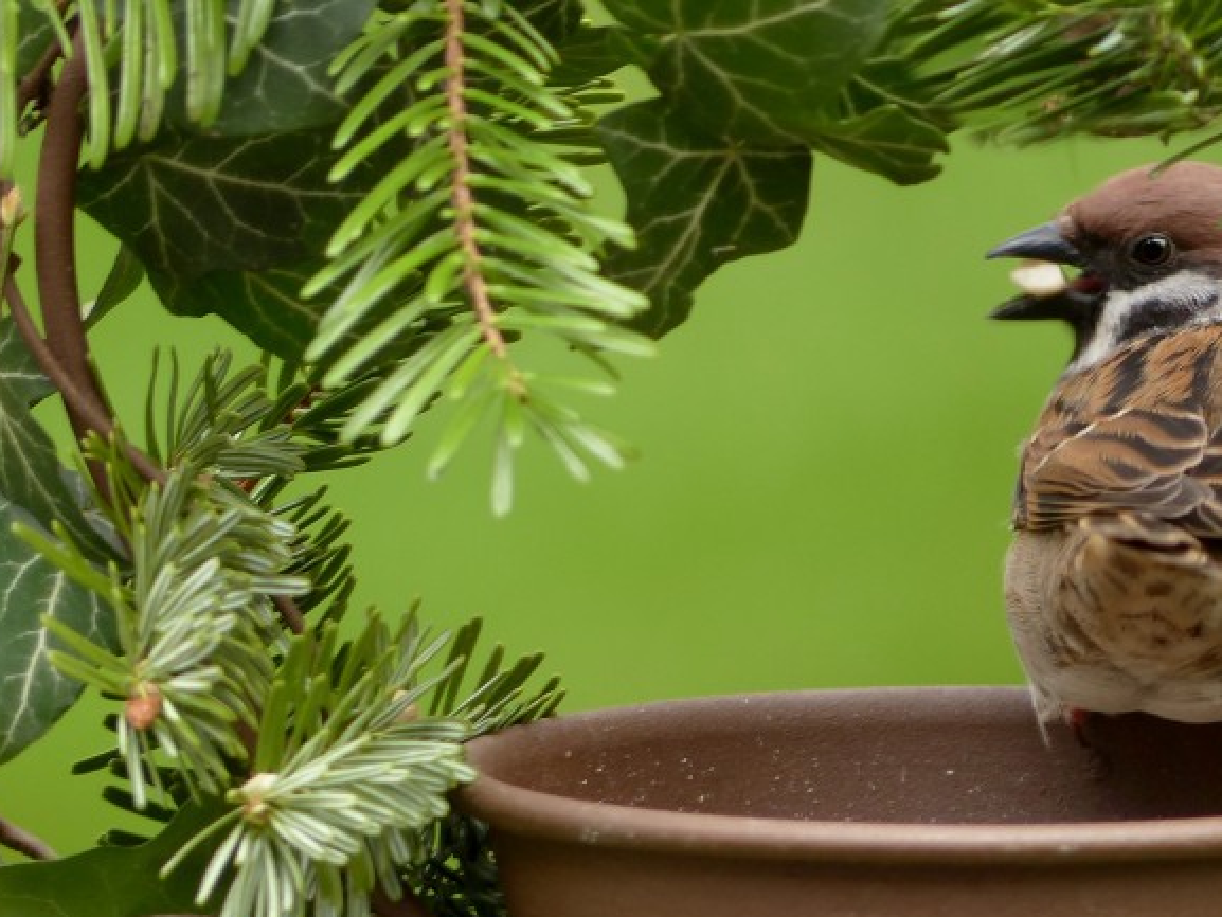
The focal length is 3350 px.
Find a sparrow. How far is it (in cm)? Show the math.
Location: (1199, 458)
Edge pixels: (1195, 166), (1203, 721)
Apparent size = sqrt((1203 - 1195)^2 + (721 - 166)^2) = 555 px
Real size ≈ 8.5 cm
Depth = focal length * real size / apparent size = 3350 * 8.5 / 555 = 51.3 cm
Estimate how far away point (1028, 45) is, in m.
0.39
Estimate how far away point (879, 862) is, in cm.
37.7
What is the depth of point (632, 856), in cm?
38.7
